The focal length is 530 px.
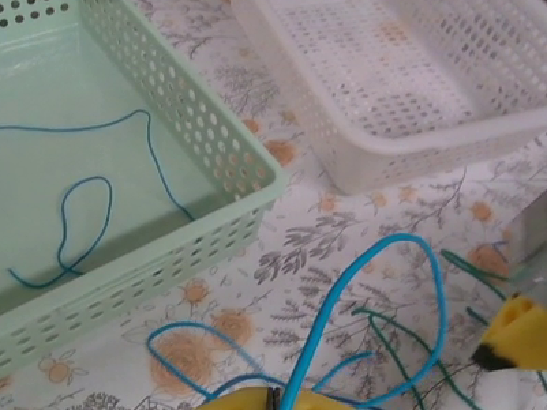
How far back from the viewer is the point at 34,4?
49.6cm

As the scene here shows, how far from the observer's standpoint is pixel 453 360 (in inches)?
14.95

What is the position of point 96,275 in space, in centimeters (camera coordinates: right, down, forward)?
(-9.7, 3.9, 28.8)

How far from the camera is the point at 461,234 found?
1.479 ft

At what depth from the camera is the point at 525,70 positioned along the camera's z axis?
19.66 inches

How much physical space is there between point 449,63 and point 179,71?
0.312 m

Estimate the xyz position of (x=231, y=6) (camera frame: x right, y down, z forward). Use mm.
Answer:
(-45, -212, 571)

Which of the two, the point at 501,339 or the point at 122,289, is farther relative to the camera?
the point at 122,289

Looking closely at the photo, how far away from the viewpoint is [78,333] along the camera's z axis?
0.342 m

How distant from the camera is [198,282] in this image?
1.267 feet

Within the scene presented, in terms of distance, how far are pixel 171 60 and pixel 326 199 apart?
0.169 m

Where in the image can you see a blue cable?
(403,236)

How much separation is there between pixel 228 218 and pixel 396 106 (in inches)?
10.85

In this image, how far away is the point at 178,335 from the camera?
1.180 feet

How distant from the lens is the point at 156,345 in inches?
13.92

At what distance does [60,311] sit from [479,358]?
0.764ft

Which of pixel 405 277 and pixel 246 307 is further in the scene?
pixel 405 277

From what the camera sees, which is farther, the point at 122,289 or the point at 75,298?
the point at 122,289
